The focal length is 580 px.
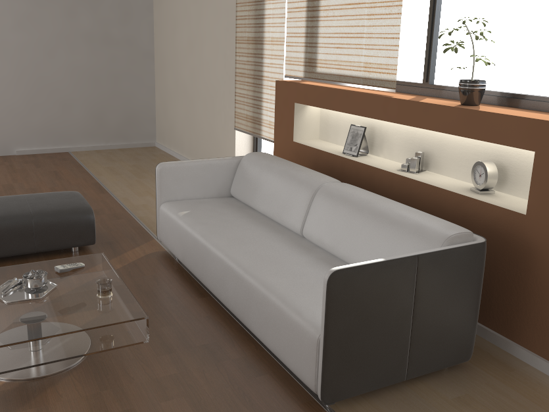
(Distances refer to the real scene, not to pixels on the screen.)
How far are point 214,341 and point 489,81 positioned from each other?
7.06 feet

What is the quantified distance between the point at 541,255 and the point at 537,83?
0.95 meters

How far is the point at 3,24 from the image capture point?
705 cm

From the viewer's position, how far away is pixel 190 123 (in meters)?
7.07

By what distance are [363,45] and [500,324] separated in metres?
2.00

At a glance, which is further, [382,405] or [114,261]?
[114,261]

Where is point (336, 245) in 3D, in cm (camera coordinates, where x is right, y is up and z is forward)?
(34, -22, 325)

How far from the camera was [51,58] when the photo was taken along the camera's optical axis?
7419 millimetres

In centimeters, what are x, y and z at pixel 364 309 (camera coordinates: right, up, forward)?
(37, -43, 244)

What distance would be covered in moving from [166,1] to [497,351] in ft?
19.9

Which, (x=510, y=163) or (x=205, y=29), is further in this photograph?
(x=205, y=29)

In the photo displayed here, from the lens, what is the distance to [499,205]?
306 centimetres

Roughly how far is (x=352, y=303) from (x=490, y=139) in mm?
1256

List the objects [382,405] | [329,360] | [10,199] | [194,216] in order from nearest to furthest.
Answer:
[329,360]
[382,405]
[194,216]
[10,199]

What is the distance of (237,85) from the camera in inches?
227

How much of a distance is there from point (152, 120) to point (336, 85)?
14.3 feet

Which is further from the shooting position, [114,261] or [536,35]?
[114,261]

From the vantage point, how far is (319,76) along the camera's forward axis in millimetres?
4478

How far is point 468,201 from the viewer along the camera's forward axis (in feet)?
10.5

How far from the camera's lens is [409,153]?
3940 millimetres

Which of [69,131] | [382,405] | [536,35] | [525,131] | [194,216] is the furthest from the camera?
[69,131]

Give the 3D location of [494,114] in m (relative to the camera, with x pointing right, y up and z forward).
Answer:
(1.12, 0.47, 2.99)

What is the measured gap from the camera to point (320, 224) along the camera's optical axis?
3.40 m
